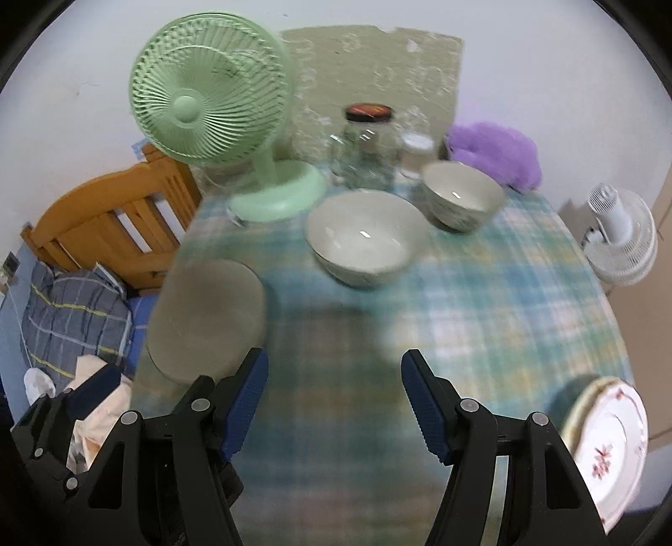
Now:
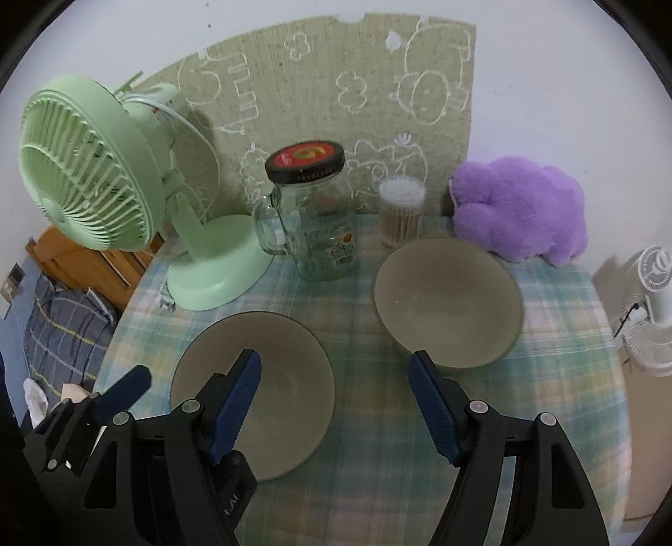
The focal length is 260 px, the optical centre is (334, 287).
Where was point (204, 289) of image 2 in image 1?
[279, 204]
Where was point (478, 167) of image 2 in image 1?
[463, 128]
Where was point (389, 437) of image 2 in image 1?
[446, 273]
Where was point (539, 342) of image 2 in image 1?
[519, 229]
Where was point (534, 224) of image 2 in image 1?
[503, 161]
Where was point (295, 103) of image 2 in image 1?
[344, 80]
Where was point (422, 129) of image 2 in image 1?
[426, 103]
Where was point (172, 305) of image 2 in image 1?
[242, 222]
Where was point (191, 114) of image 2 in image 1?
hidden
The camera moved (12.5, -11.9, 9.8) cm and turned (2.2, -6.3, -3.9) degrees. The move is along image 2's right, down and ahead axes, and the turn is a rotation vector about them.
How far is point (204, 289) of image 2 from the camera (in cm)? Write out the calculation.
Match in image 1: (279, 204)
Lens distortion: too large to triangulate
Depth by eye ≈ 28.9 cm
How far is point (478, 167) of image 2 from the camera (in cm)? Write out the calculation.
Match in image 1: (463, 128)
Lens distortion: too large to triangulate
Depth by eye ≈ 25.5 cm
